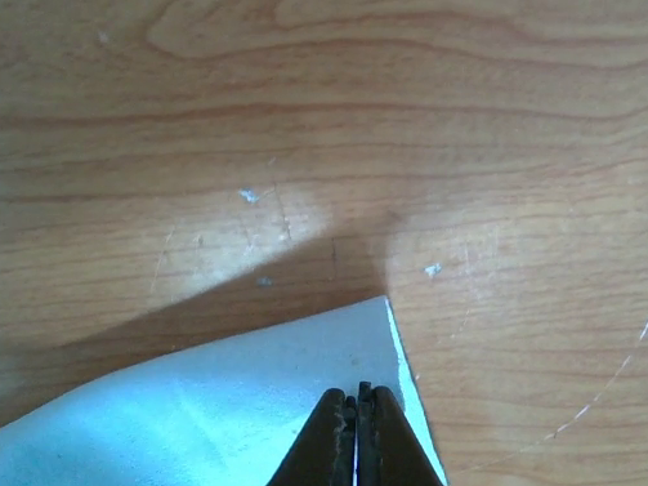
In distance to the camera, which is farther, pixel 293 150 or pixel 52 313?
pixel 52 313

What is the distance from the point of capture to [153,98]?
108mm

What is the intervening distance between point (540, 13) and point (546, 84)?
0.047ft

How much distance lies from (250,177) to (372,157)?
2.8 cm

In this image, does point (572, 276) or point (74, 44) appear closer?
point (74, 44)

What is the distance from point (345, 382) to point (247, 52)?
7.6 centimetres

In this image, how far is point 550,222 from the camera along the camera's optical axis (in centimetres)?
11.8

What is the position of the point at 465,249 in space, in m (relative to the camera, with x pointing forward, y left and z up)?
(0.122, -0.035, -0.002)

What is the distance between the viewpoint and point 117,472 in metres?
0.127

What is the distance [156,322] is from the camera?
0.445ft

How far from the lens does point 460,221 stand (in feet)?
0.390

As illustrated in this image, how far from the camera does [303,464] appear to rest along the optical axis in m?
0.064

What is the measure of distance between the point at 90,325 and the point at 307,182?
0.234ft

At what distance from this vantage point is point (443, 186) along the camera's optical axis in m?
0.115

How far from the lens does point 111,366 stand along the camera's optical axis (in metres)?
0.143

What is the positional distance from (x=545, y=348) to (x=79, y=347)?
0.127 metres

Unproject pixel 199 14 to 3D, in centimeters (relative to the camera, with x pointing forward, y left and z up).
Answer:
(10.0, 2.5, 4.5)

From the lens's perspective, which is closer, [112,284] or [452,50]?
[452,50]

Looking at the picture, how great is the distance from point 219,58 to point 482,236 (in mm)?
72

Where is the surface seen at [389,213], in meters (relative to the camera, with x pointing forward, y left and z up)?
(0.119, -0.016, 0.007)

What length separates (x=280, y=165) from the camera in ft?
0.374
